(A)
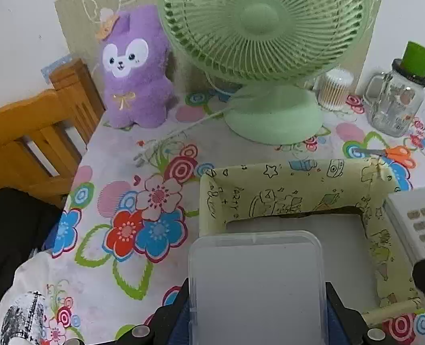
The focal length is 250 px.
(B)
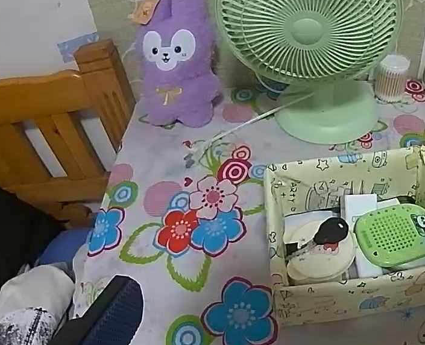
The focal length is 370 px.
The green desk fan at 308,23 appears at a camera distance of 36.3 cm.
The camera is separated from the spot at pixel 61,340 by 8.2 cm.
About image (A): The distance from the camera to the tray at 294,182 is 23.3 cm.
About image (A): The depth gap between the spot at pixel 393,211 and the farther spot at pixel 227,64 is 13.5 cm.
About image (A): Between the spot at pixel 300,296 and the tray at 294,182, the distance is 16.3 cm.
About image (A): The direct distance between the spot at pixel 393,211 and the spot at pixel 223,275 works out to 11.4 cm.
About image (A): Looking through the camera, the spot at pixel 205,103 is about 46.9 cm away.
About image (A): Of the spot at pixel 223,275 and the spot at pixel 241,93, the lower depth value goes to the spot at pixel 223,275.
